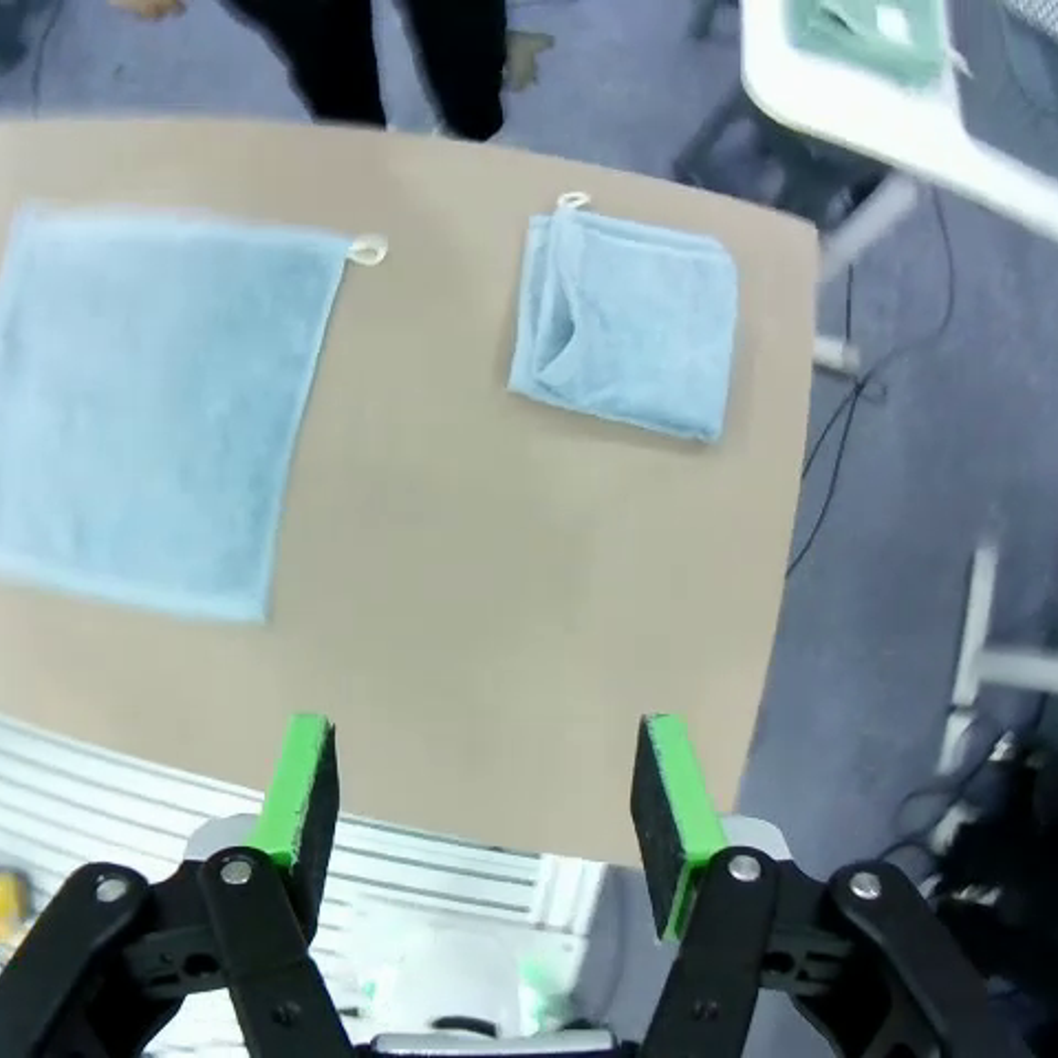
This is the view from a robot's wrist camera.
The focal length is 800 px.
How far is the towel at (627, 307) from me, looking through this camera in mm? 627 mm
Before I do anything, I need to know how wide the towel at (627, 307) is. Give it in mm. 181 mm
